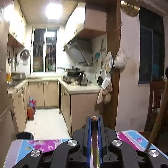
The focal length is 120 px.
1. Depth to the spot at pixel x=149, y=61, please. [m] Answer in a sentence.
Relative to the camera, the spot at pixel x=149, y=61 sits at a depth of 1.79 m.
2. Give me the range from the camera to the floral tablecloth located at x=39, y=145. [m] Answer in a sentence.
The floral tablecloth located at x=39, y=145 appears at a camera distance of 0.56 m.
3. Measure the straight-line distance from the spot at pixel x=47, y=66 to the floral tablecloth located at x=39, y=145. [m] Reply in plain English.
Straight-line distance, the spot at pixel x=47, y=66 to the floral tablecloth located at x=39, y=145: 3.07 m.
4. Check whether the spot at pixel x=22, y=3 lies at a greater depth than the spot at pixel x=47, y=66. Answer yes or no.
no
